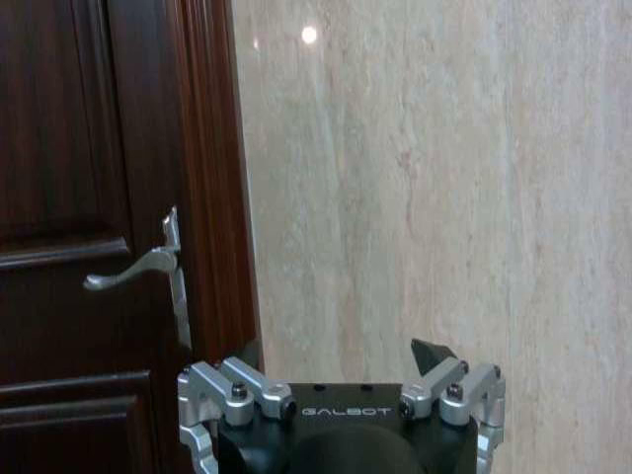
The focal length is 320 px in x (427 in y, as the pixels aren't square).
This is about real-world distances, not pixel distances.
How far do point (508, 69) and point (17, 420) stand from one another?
730 mm

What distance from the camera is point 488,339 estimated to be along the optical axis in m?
0.326

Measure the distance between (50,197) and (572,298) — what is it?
25.19 inches

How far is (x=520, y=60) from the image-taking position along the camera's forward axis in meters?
0.300

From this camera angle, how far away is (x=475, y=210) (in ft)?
1.034

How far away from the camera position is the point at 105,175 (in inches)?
16.93

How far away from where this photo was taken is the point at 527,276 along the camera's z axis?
1.044 ft

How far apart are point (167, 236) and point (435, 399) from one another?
1.267 ft

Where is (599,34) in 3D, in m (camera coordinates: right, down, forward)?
(0.256, -0.143, 0.295)

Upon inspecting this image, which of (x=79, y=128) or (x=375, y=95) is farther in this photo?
(x=79, y=128)

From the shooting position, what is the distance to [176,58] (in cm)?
29.9

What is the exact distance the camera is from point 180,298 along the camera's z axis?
1.408ft

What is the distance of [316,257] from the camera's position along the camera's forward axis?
32.8cm

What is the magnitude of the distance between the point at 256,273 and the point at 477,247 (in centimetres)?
22.4

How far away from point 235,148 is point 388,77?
0.505ft

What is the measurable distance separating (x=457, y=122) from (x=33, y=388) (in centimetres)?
62.8

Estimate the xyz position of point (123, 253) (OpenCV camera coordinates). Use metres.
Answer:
(-0.271, 0.011, 0.440)

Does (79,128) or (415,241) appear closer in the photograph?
(415,241)

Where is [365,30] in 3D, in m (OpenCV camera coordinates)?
(0.043, -0.152, 0.305)

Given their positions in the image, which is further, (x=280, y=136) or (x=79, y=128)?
(x=79, y=128)

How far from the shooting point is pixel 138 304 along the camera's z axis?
1.461 feet
